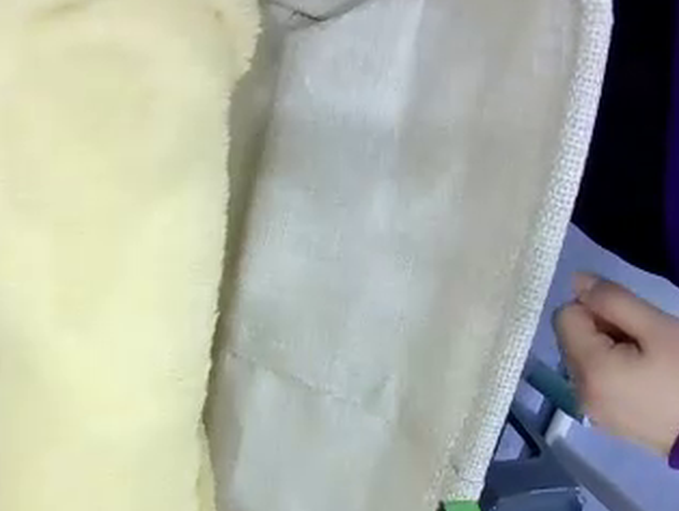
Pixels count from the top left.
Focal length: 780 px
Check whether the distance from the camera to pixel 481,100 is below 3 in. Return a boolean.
false
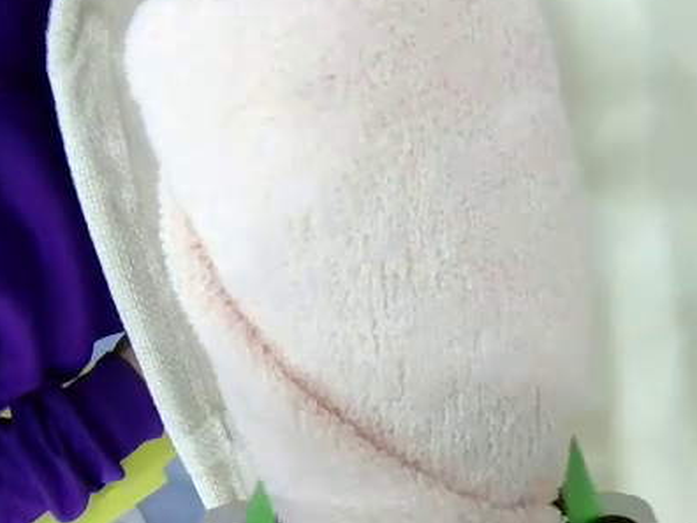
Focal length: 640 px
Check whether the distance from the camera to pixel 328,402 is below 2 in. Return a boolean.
false
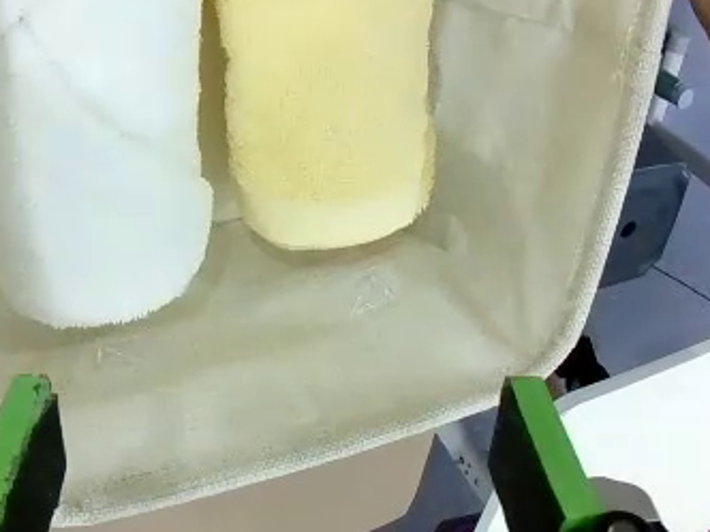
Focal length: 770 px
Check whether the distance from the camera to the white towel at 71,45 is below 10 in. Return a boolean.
true
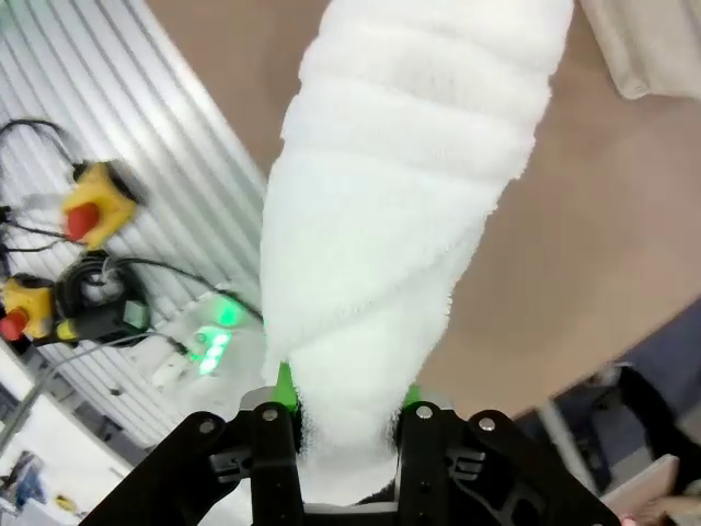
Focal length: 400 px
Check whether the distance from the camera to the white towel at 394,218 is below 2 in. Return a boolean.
false
